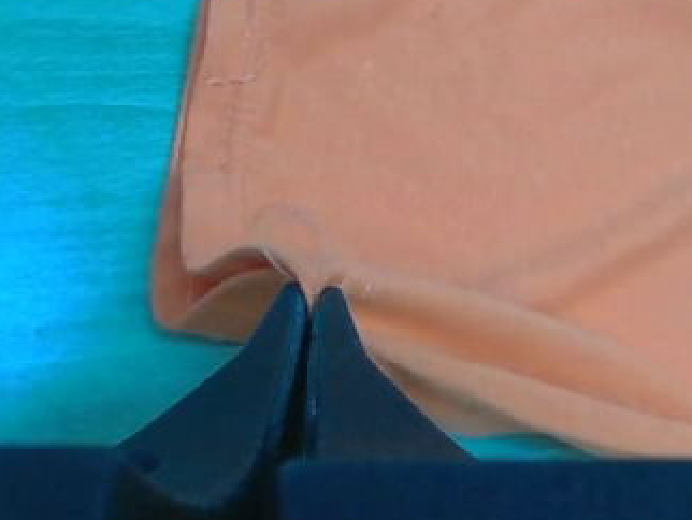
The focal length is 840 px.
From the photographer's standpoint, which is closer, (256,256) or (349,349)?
(349,349)

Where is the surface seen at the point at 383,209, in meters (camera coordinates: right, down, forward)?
(0.011, -0.015, 0.246)

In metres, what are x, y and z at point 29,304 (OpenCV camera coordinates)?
(-0.079, 0.011, 0.210)

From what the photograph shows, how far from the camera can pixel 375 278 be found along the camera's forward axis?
0.235 metres

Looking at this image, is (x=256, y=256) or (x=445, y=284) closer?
(x=256, y=256)

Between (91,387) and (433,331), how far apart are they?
0.093 meters

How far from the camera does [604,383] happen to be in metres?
0.259

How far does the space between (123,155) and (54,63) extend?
3.1cm

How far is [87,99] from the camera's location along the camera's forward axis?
22.2 centimetres

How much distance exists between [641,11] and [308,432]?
0.252m

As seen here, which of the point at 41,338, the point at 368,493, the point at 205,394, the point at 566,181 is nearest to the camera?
the point at 368,493

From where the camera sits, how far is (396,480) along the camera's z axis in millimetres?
34

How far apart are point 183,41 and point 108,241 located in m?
0.061

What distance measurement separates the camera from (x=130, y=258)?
221 mm

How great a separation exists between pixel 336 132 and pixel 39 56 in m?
0.084

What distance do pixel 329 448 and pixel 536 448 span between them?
0.185 m

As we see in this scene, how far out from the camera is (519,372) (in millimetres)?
251

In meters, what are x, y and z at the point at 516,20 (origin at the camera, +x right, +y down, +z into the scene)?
(0.056, -0.079, 0.272)

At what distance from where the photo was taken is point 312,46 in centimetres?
24.6

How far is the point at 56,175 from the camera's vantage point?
8.54 inches

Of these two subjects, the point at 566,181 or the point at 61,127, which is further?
the point at 566,181

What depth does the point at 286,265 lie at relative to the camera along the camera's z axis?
0.222 m

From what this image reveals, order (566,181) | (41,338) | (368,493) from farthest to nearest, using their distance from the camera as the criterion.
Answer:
(566,181), (41,338), (368,493)
